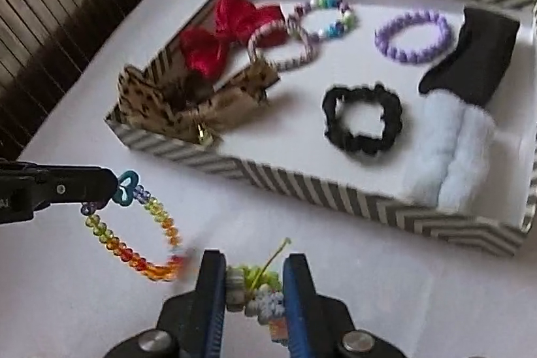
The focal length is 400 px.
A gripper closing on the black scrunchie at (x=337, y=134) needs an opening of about 5 centimeters.
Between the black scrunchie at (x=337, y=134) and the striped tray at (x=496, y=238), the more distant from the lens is the black scrunchie.
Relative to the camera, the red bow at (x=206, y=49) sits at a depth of 38 centimeters.
